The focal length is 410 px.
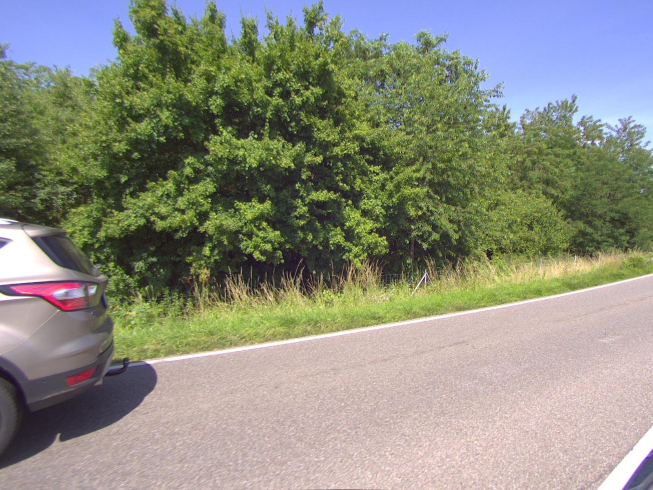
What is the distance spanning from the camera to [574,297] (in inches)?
402

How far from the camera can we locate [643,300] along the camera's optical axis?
372 inches

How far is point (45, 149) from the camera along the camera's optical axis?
39.3ft

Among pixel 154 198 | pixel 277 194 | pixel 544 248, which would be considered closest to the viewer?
pixel 154 198

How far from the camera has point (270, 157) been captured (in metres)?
9.20

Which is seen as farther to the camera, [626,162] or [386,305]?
[626,162]

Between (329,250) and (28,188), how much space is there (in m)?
8.71

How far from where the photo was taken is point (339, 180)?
11.0 m

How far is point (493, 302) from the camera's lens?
9.44 meters

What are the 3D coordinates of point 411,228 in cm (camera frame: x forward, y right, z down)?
(1830, 387, -72)

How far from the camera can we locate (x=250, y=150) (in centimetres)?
1013

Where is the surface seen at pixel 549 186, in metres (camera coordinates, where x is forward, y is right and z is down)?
(36.61, 20.65, -5.23)

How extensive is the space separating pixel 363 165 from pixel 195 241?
5.63 m

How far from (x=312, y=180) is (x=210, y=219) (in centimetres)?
339

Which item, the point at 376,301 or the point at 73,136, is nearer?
the point at 376,301

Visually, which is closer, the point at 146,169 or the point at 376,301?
the point at 376,301

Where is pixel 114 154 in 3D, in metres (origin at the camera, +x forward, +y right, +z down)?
(10.93, -5.57, -2.29)

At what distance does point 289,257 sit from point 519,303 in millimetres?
7591

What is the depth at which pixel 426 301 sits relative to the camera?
8.86m

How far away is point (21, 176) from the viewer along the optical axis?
40.6ft

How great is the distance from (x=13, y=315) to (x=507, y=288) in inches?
450

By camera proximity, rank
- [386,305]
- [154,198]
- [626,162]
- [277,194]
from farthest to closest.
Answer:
[626,162] → [277,194] → [154,198] → [386,305]

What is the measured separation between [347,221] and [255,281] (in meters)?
3.57
